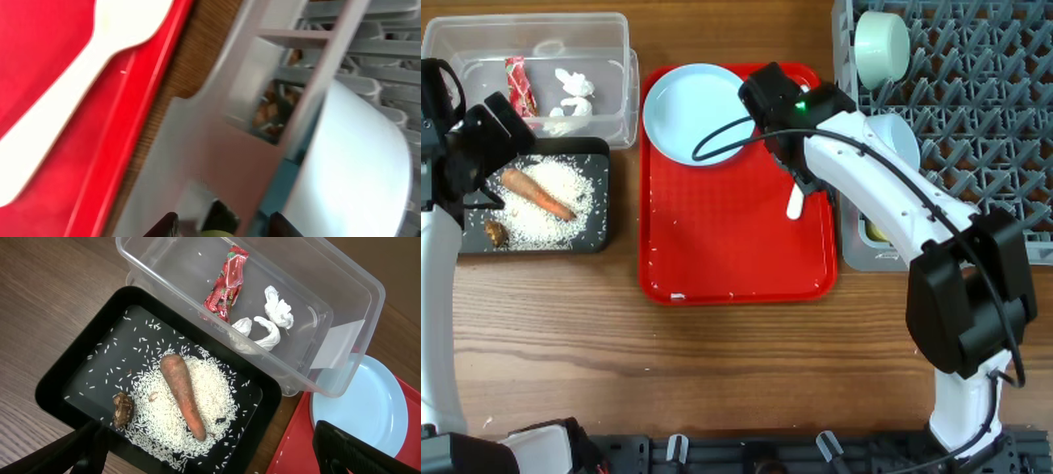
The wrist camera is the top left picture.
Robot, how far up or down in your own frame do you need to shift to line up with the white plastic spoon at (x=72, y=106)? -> 0.9in up
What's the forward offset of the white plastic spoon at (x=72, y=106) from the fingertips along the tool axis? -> Roughly 2.3in
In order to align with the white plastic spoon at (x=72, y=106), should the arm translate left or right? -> Left
